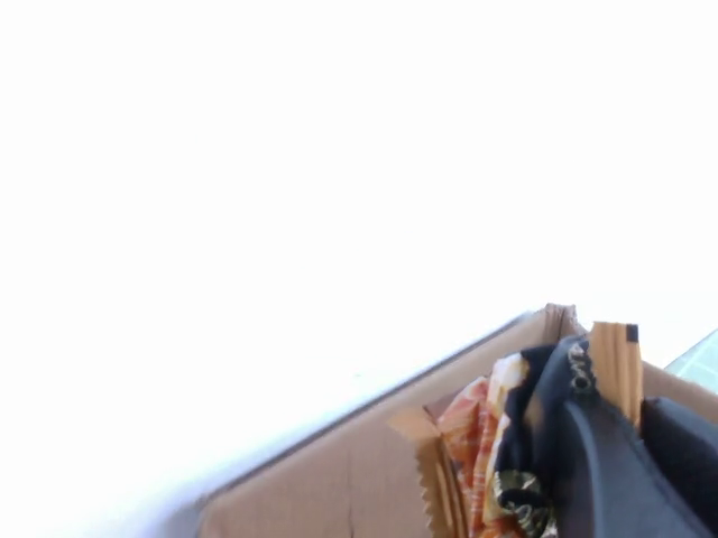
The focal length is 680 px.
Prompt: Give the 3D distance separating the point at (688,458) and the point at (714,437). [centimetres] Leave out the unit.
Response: 0.5

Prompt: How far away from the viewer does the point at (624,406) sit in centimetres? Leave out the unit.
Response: 10.4

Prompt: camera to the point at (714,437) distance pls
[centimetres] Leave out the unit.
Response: 9.5

